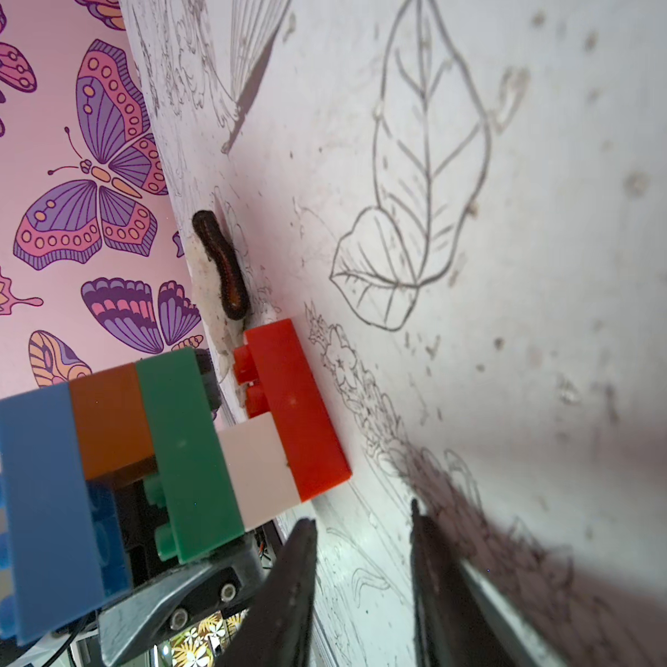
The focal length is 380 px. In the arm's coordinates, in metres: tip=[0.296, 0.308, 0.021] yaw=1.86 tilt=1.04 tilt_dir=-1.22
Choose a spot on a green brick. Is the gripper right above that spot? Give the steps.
Green brick: at (198, 492)
Where the gripper would land: (409, 513)
Offset right in the image ≈ -0.046 m
Offset up in the image ≈ -0.010 m (measured parallel to the ground, though from here the point appears above the landing spot)
Image right, in the arm's axes = (cos(yaw), sin(yaw)) = (cos(1.86), sin(1.86)) = (-0.285, 0.958)
Image up, in the arm's axes = (-sin(yaw), cos(yaw)) = (-0.958, -0.285)
Move = offset right * image right + offset up * image up = -0.046 * (-0.285, 0.958) + (-0.010) * (-0.958, -0.285) = (0.023, -0.041) m
Goal = tip + move = (0.296, 0.308) + (0.023, -0.041) = (0.319, 0.267) m
Distance to move = sqrt(0.023^2 + (-0.041)^2) = 0.047 m
Lined up (within 0.02 m)? 0.047 >= 0.02, so no
